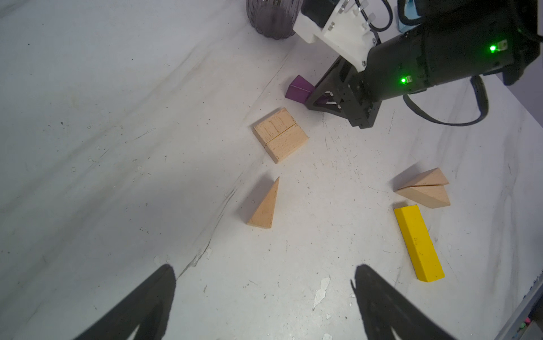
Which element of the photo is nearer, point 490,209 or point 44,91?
point 44,91

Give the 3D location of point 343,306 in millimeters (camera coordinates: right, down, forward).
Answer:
(90, 154, 227)

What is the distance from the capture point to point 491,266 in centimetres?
28.1

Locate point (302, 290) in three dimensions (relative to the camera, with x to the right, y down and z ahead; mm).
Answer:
(41, 135, 224)

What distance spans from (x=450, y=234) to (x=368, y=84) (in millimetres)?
253

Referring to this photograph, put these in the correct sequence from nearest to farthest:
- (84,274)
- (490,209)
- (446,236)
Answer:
1. (84,274)
2. (446,236)
3. (490,209)

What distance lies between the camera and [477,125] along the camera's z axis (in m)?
0.369

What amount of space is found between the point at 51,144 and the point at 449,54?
41.9 cm

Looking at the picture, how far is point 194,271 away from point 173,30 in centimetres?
33.0

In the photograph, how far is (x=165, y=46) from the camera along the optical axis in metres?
0.290

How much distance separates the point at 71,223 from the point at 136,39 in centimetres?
24.8

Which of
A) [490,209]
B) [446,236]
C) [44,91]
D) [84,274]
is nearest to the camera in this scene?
[84,274]

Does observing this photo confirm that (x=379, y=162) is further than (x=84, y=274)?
Yes

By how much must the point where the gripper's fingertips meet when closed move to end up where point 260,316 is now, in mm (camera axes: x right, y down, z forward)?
(-7, 102, 113)

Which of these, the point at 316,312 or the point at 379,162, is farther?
the point at 379,162

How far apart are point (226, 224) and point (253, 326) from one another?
0.342ft

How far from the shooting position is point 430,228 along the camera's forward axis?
0.281 meters

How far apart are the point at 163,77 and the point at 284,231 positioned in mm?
262

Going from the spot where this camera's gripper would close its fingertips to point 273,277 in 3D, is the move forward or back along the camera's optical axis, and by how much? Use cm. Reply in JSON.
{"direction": "forward", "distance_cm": 12.7}

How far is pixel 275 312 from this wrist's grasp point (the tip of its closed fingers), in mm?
154

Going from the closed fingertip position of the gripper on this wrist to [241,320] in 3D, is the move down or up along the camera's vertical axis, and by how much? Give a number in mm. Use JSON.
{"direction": "down", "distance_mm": 103}

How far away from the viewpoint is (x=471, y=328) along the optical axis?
0.812ft

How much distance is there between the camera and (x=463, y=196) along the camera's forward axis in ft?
1.020

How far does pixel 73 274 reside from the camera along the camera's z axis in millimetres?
190

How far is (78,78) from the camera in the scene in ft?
0.821

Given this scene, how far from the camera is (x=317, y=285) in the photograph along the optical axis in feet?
0.750

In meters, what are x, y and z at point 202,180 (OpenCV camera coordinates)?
(-0.082, 0.015, 0.241)
